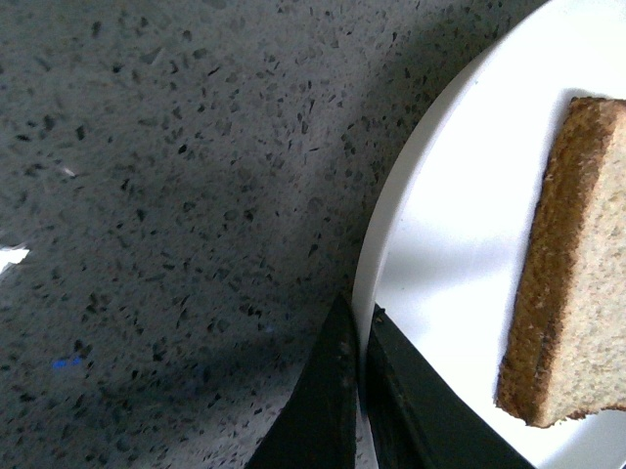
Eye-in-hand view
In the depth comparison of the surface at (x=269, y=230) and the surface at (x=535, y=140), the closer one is the surface at (x=269, y=230).
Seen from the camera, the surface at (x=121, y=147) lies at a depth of 3 in.
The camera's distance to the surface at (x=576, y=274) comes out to 4 in.
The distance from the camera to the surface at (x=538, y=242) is 5 in.
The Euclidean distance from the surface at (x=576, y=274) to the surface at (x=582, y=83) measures 2 in.
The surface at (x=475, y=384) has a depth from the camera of 5 in.
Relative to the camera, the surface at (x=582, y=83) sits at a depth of 5 in.
